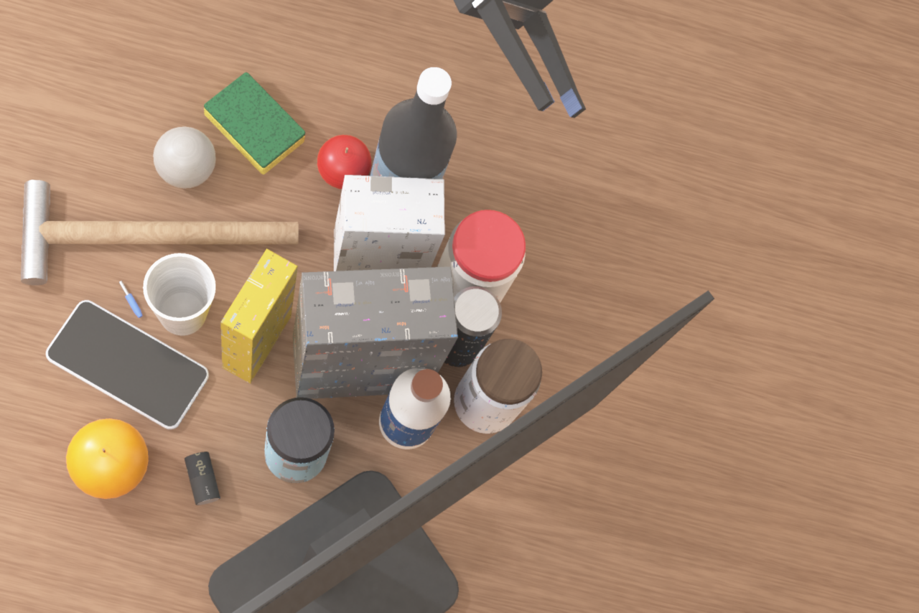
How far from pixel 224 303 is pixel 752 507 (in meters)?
0.622

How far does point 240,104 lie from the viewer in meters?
1.550

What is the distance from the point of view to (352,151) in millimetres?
1522

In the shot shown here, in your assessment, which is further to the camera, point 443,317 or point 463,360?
point 463,360

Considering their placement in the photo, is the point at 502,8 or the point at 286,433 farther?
the point at 286,433

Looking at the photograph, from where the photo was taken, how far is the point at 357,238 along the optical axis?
1403 mm

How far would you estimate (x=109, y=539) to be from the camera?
1.416m

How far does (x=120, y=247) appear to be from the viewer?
59.32 inches

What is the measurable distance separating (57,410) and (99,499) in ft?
0.343

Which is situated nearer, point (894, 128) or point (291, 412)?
point (291, 412)

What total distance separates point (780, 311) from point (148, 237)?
0.719 metres

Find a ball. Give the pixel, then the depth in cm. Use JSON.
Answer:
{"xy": [184, 157], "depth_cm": 148.0}

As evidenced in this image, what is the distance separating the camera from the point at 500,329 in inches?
60.88

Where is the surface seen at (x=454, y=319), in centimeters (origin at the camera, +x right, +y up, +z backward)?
(-0.5, -1.2, -130.5)

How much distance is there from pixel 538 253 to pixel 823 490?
415 mm

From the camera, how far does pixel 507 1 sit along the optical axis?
1282mm

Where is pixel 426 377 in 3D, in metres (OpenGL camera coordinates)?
(-0.031, -0.069, -1.338)

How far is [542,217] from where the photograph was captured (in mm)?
1594

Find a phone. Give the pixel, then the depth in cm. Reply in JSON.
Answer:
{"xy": [128, 365], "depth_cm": 146.3}
